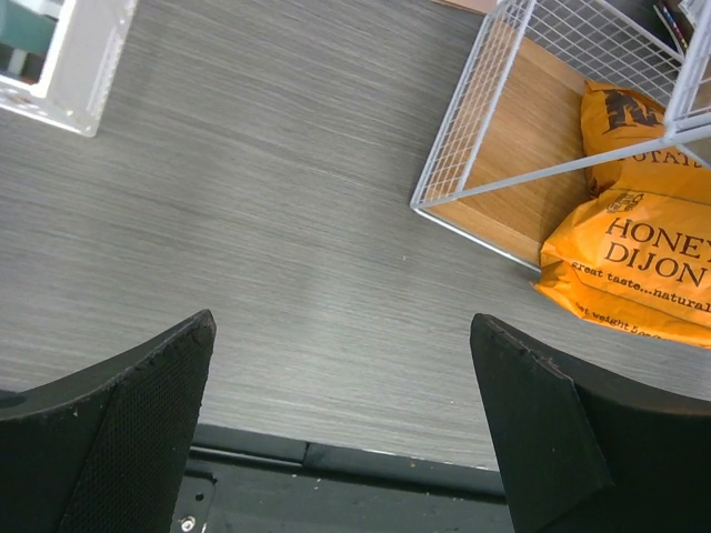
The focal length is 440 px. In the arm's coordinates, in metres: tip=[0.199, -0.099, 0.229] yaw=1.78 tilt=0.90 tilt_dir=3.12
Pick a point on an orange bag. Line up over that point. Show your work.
Orange bag: at (626, 263)
Where the gripper would land: (274, 288)
Gap right in the image ≈ 0.302 m
Gap up in the image ≈ 0.022 m
Image right, in the arm's axes = (cos(yaw), sin(yaw)) = (cos(1.78), sin(1.78)) = (-0.208, 0.978)
Image up, in the arm's axes = (-sin(yaw), cos(yaw)) = (-0.978, -0.208)
Move = gap right * image right + gap up * image up = 0.302 * (-0.208, 0.978) + 0.022 * (-0.978, -0.208) = (-0.084, 0.291) m
Target = tip + move = (0.199, -0.099) + (-0.084, 0.291) = (0.115, 0.192) m
Distance to move = sqrt((-0.084)^2 + 0.291^2) = 0.303 m
Lined up to begin with (within 0.02 m)? 0.303 >= 0.02, so no
